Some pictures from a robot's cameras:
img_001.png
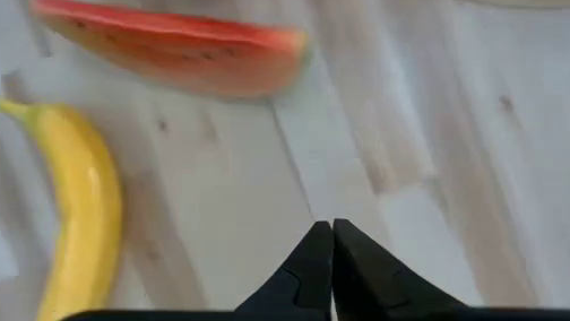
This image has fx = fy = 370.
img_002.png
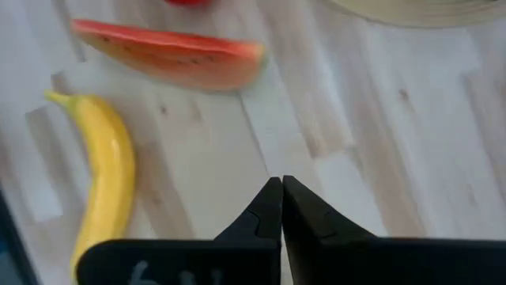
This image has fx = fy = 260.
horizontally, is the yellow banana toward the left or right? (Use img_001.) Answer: left
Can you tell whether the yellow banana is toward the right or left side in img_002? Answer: left
